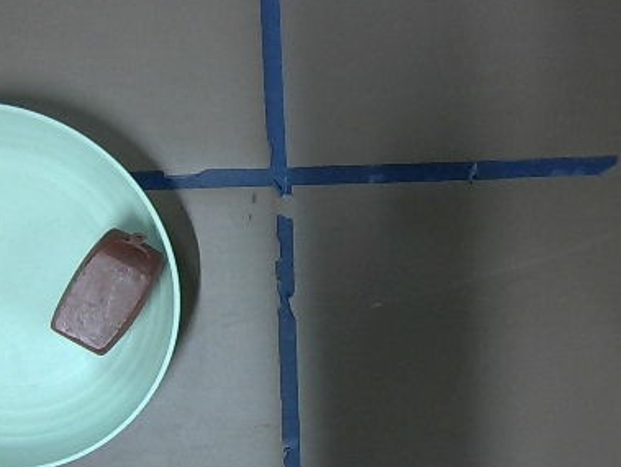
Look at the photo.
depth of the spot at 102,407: 42.3 cm.
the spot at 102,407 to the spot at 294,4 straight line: 24.3 cm.
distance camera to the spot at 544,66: 41.1 cm.
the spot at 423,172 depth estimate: 41.9 cm.
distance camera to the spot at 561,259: 42.7 cm.
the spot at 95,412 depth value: 42.3 cm.
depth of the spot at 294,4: 40.6 cm.
